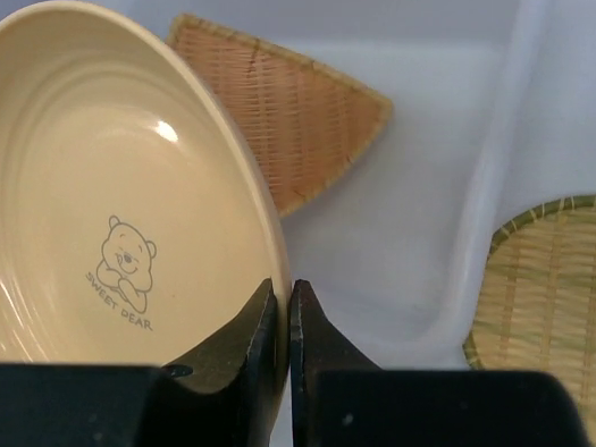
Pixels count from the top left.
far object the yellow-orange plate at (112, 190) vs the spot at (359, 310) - The spot at (359, 310)
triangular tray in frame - 1
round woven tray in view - 1
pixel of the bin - (430, 190)
